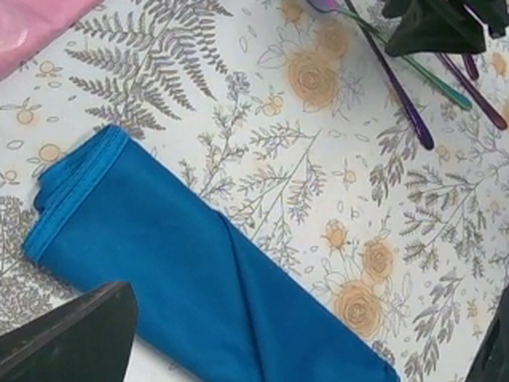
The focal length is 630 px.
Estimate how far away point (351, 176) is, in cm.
46.2
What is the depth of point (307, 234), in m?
0.431
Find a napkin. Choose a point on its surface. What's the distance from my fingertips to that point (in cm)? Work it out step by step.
Where the fingertips would meet: pixel (315, 299), depth: about 14.9 cm
Napkin: pixel (222, 312), depth: about 36.8 cm
Ahead = object depth - fingertip depth = 36.8 - 14.9 = 21.9 cm
Right of the fingertips: about -5.6 cm
Down from the fingertips: about 3.4 cm
Straight-line distance = sqrt(ahead^2 + right^2 + down^2) = sqrt(21.9^2 + (-5.6)^2 + 3.4^2) = 22.9 cm
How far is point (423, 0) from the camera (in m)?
0.393
